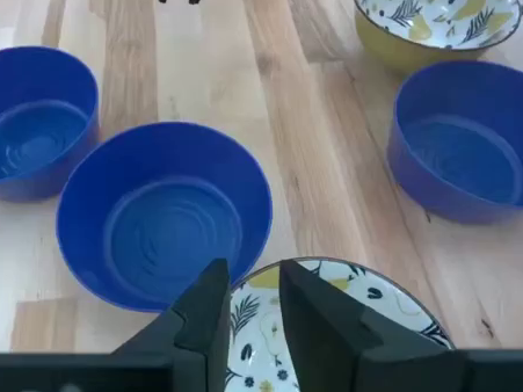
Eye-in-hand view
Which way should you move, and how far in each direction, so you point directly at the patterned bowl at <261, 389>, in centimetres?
To line the gripper up with the patterned bowl at <261, 389>, it should move 1.1 cm to the right and 10.0 cm down.
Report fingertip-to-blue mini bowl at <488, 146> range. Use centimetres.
Right now, the blue mini bowl at <488, 146> is 25.5 cm from the gripper tips.
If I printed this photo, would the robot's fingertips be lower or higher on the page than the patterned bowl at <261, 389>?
In the photo, the robot's fingertips appear higher than the patterned bowl at <261, 389>.
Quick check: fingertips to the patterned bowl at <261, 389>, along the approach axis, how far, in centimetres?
The remaining forward travel before the fingers are even with the patterned bowl at <261, 389> is 5.2 cm.
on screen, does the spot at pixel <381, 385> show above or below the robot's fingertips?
The spot at pixel <381, 385> appears below the robot's fingertips in the image.
